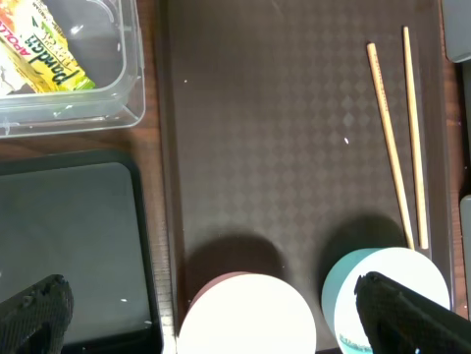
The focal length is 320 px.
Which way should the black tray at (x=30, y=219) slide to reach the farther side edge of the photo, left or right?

Right

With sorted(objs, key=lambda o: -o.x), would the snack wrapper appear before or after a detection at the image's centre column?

After

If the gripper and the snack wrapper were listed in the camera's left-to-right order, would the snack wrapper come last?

No

